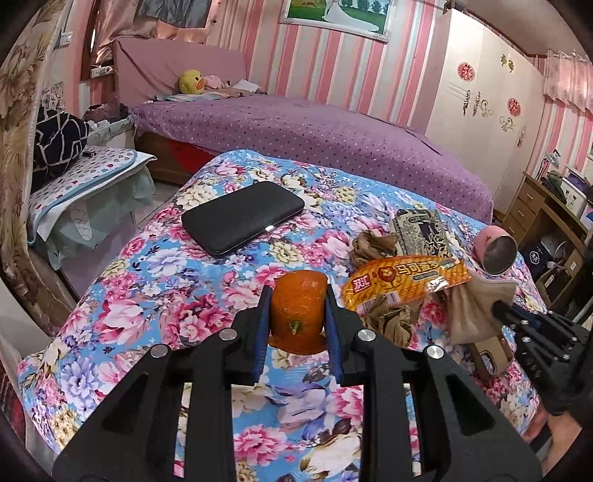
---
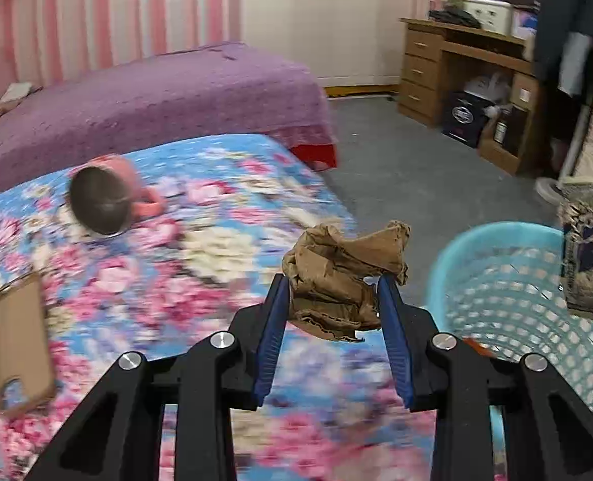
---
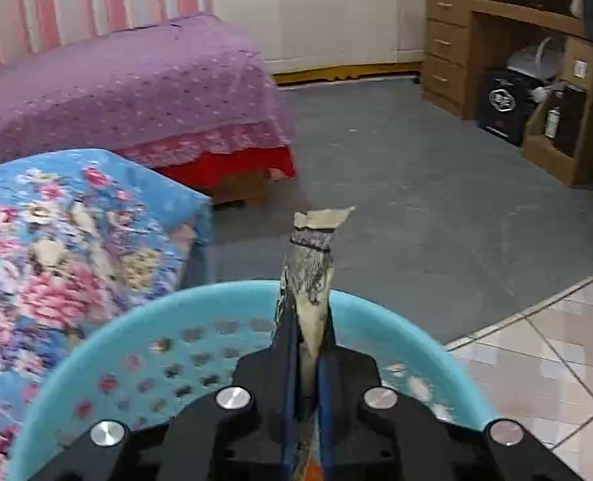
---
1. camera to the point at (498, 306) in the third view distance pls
I'd say 86.6 centimetres.
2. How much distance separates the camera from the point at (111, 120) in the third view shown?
Approximately 93.7 centimetres.
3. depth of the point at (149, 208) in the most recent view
It's roughly 49.7 centimetres from the lens.
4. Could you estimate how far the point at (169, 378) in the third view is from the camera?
The depth is 26.5 centimetres.
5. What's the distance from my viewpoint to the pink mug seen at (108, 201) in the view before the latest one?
29.3 centimetres or so.
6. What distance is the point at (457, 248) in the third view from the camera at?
105.5 centimetres or so.
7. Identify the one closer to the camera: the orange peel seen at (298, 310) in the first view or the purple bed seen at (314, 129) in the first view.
The nearer one is the orange peel.
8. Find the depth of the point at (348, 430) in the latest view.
7.0 centimetres or so.
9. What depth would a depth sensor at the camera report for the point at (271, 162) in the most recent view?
111.4 centimetres.
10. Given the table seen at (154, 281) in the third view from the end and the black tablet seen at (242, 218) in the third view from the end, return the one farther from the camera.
Farther: the black tablet
